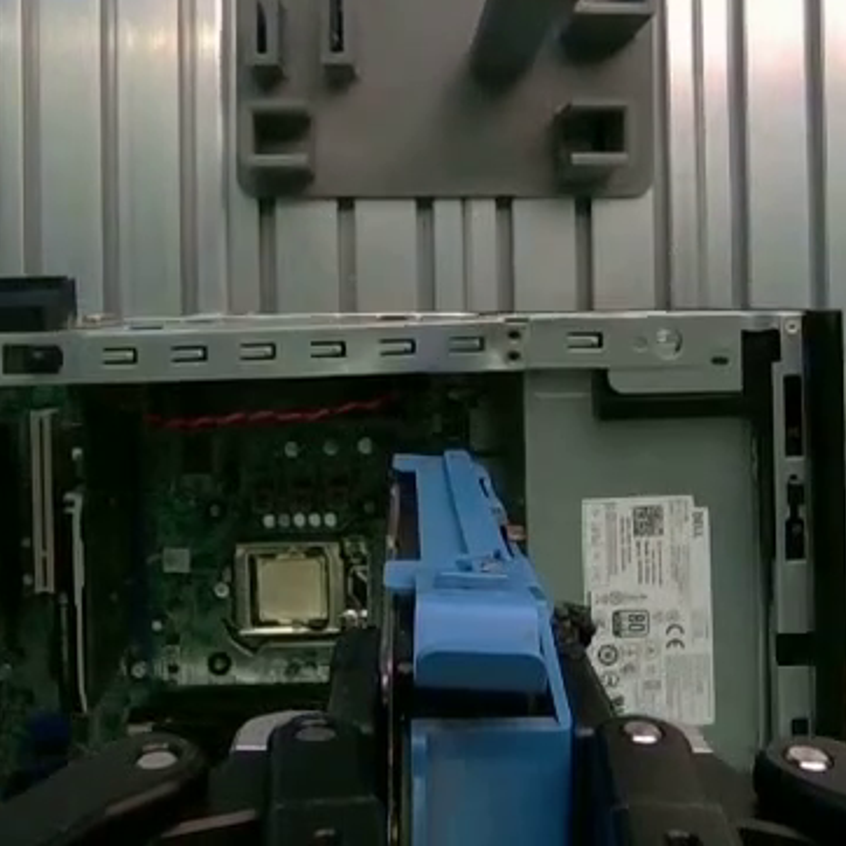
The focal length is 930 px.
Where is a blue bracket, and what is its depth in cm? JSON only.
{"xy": [489, 777], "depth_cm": 11.5}
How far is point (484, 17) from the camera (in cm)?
38.9
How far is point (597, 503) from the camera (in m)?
0.308
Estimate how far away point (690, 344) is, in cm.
29.6
